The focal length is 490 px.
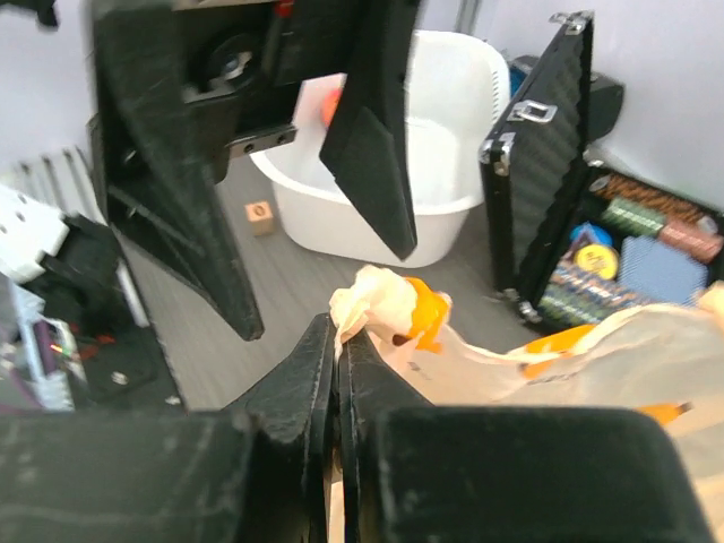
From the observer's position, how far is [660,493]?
0.032 m

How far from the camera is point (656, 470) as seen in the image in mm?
33

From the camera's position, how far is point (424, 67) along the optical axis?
719 millimetres

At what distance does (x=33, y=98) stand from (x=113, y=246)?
0.319 metres

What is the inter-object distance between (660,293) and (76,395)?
0.677m

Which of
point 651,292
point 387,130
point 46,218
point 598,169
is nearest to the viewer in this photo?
point 387,130

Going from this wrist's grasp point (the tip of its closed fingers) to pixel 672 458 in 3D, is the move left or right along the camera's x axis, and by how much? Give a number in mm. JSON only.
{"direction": "right", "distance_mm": 29}

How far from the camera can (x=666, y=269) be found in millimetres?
619

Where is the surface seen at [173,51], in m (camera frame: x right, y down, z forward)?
(-0.057, -0.067, 0.145)

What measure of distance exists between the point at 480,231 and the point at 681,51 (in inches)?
13.79

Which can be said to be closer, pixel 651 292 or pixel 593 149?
pixel 651 292

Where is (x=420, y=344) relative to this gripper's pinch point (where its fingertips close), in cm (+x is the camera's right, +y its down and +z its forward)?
(2.6, 0.6, 0.5)

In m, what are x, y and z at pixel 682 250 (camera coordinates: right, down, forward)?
(0.411, -0.027, 0.636)

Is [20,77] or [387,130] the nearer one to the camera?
[387,130]

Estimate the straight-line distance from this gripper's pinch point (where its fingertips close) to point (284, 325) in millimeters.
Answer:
433

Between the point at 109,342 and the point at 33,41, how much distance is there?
38.6 centimetres

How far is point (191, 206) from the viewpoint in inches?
6.49

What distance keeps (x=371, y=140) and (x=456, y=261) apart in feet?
1.419

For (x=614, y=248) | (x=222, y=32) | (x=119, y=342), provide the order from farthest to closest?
(x=614, y=248)
(x=119, y=342)
(x=222, y=32)

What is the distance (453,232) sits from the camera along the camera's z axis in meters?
0.570

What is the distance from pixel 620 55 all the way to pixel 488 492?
85.3 cm

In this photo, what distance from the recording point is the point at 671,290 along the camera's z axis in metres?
0.603

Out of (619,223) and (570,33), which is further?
(619,223)

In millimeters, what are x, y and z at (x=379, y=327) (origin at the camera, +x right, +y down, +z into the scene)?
(5, 16, 138)

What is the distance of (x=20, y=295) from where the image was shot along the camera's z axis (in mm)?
573

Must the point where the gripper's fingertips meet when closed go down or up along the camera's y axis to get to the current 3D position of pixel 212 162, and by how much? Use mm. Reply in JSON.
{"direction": "up", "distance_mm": 67}

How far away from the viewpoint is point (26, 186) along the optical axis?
26.42 inches
